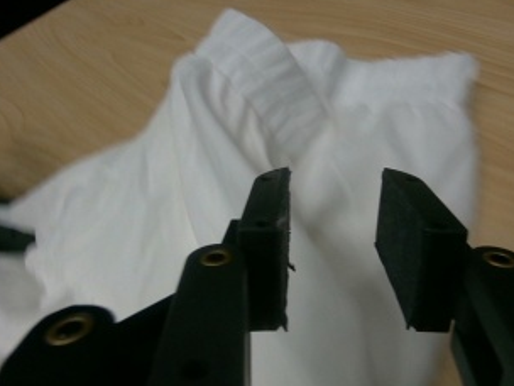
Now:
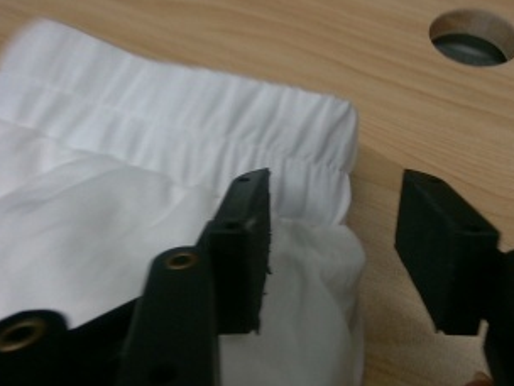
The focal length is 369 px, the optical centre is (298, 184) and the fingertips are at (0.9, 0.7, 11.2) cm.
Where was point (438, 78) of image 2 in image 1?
out of view
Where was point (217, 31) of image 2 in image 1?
[370, 55]
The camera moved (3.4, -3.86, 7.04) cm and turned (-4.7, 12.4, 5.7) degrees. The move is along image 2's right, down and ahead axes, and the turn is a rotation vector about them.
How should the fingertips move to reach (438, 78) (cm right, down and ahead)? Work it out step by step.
In image 1: out of view, so can't triangulate
Depth by eye ≈ 19.4 cm
Right of the camera = (x - centre x) · depth / focal length = (438 - 298) · 19.4 / 369 = 7.4 cm
Down from the camera = (y - centre y) · depth / focal length = (78 - 184) · 19.4 / 369 = -5.6 cm
Offset = (right, down, depth) - fingertips = (7.4, -5.6, 19.4) - (0.9, 0.7, 11.2) = (6.5, -6.3, 8.2) cm
Between the fingers? no
